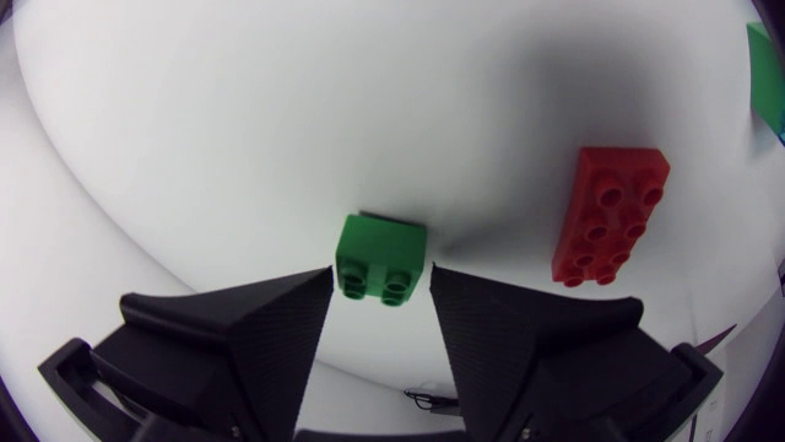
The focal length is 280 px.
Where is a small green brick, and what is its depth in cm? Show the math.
Position in the image: (380, 253)
Endpoints: (336, 253), (423, 269)
Apparent size = sqrt((423 - 336)**2 + (269 - 253)**2) = 88 px
Actual size ~ 3.2 cm
Depth = focal length * actual size / apparent size = 280 * 3.2 / 88 = 10.2 cm
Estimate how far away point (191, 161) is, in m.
0.120
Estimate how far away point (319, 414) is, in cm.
52.3
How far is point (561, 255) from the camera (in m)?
0.086
